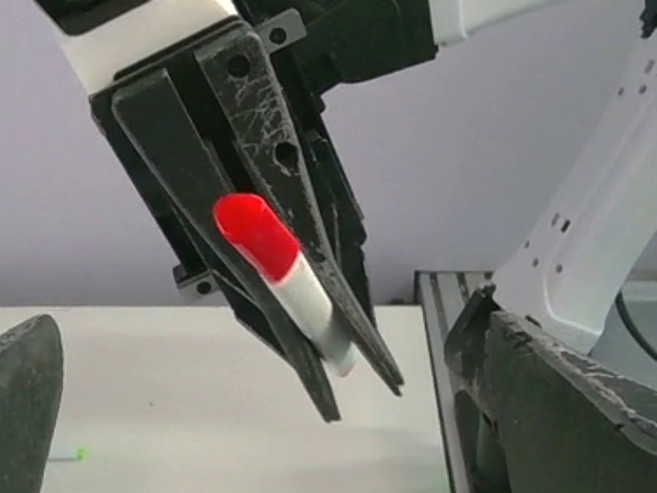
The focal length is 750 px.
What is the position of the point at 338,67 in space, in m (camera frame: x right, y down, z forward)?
(0.003, -0.078, 0.328)

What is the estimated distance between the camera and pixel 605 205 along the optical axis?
17.63 inches

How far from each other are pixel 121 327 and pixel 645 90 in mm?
535

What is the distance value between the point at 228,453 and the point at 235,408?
5.5 centimetres

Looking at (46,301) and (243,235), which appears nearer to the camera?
(243,235)

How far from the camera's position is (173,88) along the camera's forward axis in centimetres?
23.7

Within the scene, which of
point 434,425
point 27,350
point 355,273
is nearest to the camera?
point 27,350

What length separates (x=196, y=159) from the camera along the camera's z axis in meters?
0.243

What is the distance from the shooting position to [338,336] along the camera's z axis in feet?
0.770

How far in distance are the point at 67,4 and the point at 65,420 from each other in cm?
48.7

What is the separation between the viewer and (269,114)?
0.244m

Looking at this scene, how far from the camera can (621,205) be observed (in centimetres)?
44.7

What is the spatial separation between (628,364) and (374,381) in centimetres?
22.9

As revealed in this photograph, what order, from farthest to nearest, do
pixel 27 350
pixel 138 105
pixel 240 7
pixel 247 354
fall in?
pixel 247 354, pixel 240 7, pixel 138 105, pixel 27 350

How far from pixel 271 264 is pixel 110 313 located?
2.097ft

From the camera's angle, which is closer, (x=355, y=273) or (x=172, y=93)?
(x=172, y=93)

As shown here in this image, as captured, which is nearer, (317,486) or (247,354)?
(317,486)

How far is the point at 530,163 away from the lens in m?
0.786

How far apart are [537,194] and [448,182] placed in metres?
0.095

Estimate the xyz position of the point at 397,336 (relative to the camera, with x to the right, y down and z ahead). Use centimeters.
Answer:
(6.6, 8.8, 74.0)

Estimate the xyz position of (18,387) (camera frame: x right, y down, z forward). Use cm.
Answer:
(-5.1, 2.3, 12.0)

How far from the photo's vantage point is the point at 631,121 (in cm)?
44.4

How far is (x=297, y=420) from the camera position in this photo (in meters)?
0.633
